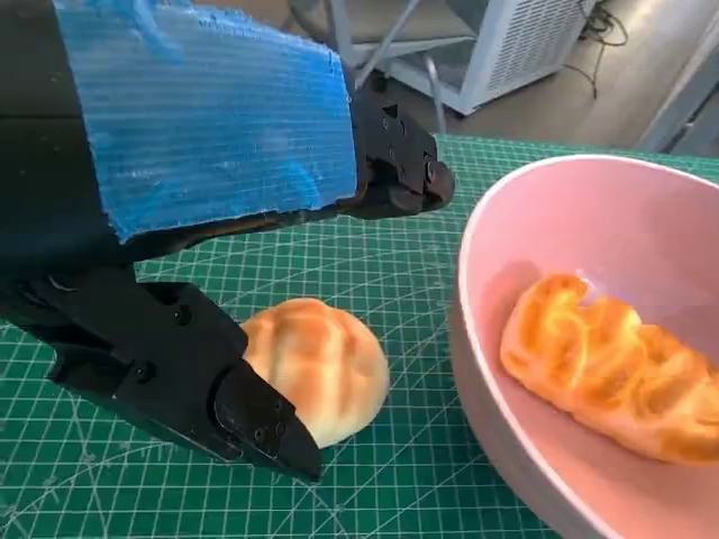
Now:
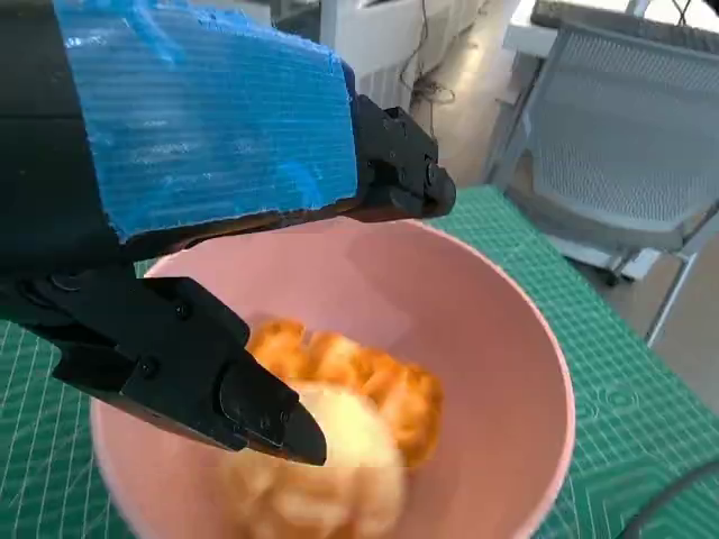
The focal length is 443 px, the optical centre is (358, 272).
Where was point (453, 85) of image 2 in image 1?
[626, 22]
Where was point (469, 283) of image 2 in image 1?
out of view
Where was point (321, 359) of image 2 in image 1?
[614, 328]
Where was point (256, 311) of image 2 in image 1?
[525, 258]
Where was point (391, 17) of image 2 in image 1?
out of view
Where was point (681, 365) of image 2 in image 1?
out of view
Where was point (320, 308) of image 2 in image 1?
[582, 267]
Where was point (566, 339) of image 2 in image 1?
out of view
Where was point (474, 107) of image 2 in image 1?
[649, 54]
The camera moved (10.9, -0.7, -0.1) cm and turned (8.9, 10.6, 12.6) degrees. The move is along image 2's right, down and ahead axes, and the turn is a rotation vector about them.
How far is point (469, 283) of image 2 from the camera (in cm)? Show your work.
In image 1: out of view, so can't triangulate
Estimated depth: about 25.3 cm
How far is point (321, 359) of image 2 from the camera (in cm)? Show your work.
In image 1: (614, 328)
Lens distortion: small
Without the rotation = (614, 328) rotated by (-8.9, -10.6, -12.6) degrees = (531, 346)
Disparity in x = 531 - 321 = 210 px
Pixels from centre = 531 - 358 = 173 px
Depth = (focal length * move right - pixels from centre * move ahead) / disparity = (443 * 10.9 - 173 * (-0.1)) / 210 = (4828.7 - (-17.3)) / 210 = 4846 / 210 = 23.1 cm
